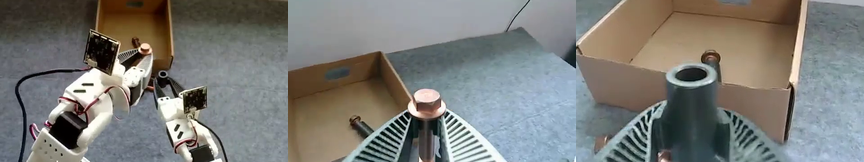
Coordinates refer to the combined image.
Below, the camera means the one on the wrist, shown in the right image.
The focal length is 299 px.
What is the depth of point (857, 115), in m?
0.27
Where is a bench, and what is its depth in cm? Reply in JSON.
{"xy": [863, 117], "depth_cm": 26.3}
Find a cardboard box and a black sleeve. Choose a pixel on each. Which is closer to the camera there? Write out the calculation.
Cardboard box: pixel (649, 85), depth ≈ 23.6 cm
Black sleeve: pixel (690, 109), depth ≈ 10.1 cm
Compare the depths: 10.1 < 23.6
Closer: black sleeve
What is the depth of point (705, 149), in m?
0.11
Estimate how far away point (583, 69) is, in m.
0.26
